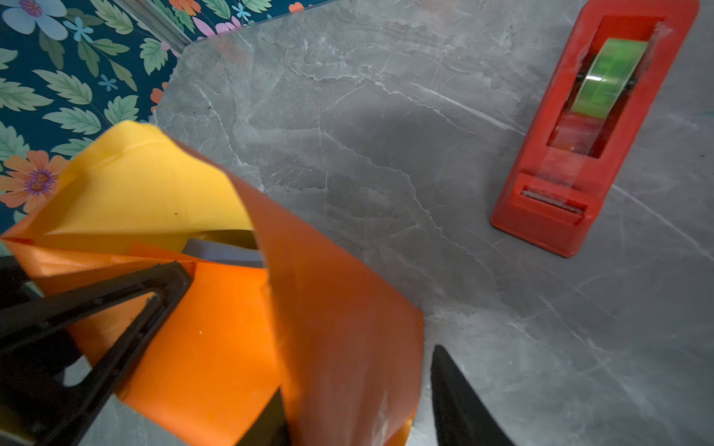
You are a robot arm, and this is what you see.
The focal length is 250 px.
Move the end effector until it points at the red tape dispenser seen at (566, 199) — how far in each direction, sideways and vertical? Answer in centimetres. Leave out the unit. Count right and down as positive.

[+11.2, -3.3]

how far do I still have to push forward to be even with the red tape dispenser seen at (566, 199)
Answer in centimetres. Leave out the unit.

7.0

